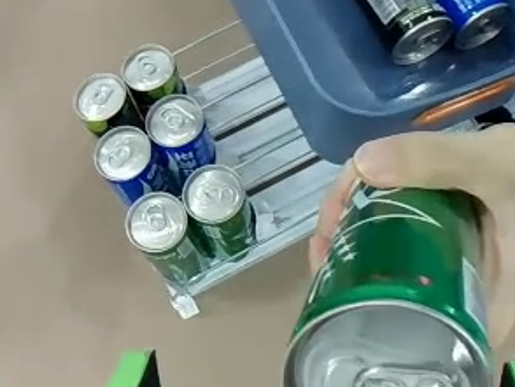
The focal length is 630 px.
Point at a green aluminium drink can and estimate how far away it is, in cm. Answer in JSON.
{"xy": [388, 361], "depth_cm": 17.2}
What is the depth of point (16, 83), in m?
0.717
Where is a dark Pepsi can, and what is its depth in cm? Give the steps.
Position in the image: (174, 125)
Opposite edges: (161, 148), (203, 120)
Apparent span = √((203 - 161)² + (148 - 120)²) = 50 px
Physical span ≈ 4.4 cm
Depth = focal length × physical span / apparent span = 630 × 4.4 / 50 = 55.4 cm
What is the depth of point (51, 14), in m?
0.753
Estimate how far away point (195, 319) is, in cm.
61.6
